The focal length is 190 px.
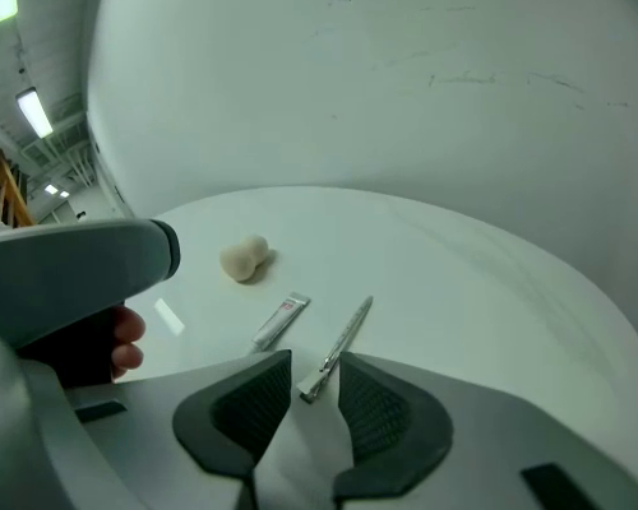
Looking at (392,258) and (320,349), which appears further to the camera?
(392,258)

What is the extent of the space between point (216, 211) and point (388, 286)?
427 millimetres

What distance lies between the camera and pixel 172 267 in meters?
0.070

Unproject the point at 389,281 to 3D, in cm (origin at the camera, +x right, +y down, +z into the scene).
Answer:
(6.6, 2.4, 17.2)

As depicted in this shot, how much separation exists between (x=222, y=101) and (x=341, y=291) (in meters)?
0.524

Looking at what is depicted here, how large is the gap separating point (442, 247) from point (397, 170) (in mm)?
177

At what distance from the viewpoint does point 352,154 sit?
32.5cm

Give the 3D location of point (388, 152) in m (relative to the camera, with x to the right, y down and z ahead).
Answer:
(0.114, -0.171, 0.290)

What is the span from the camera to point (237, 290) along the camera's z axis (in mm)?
201

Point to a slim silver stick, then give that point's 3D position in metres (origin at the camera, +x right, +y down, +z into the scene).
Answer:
(343, 333), at (0.019, 0.061, 0.143)

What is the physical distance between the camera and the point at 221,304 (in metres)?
0.191

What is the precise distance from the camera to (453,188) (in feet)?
0.875

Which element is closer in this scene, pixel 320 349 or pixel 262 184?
pixel 320 349

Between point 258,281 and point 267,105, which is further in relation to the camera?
point 267,105

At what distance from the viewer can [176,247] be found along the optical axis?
0.070m

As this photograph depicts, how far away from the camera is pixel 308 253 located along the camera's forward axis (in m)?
0.227

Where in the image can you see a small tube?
(281, 320)

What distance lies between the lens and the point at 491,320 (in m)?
0.121

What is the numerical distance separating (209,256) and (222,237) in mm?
52
